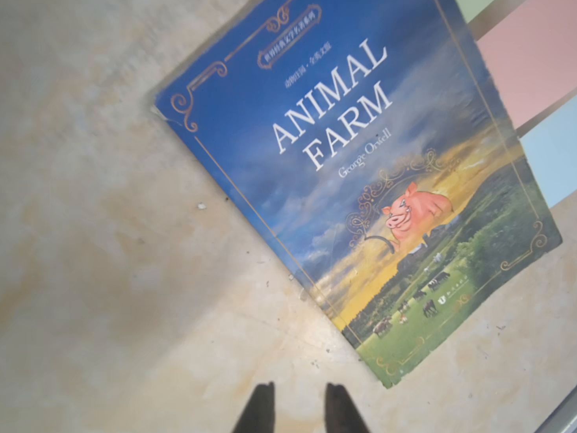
tool tip to the pink sticky note near (x=547, y=47), in tool frame
(Unit: millimetres) Answer: right by 158 mm, up by 109 mm and forward by 127 mm
tool tip to the blue sticky note near (x=570, y=146), in tool frame
(Unit: millimetres) Answer: right by 187 mm, up by 57 mm and forward by 116 mm
tool tip to the blue cover near (x=336, y=112), in tool frame
(Unit: millimetres) Answer: right by 26 mm, up by 78 mm and forward by 85 mm
